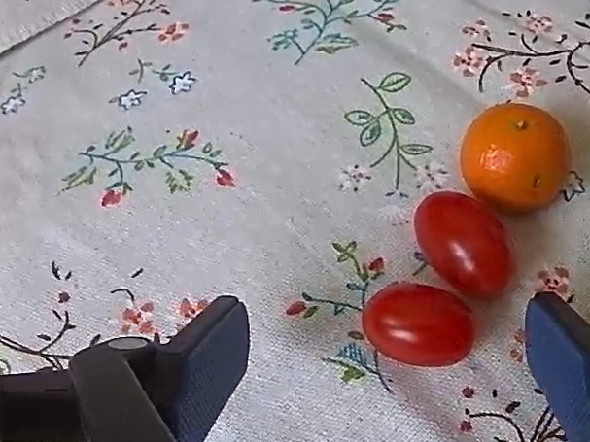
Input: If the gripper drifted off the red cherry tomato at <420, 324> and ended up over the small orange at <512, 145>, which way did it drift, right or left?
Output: Right.
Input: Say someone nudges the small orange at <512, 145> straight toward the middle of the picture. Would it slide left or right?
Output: Left.
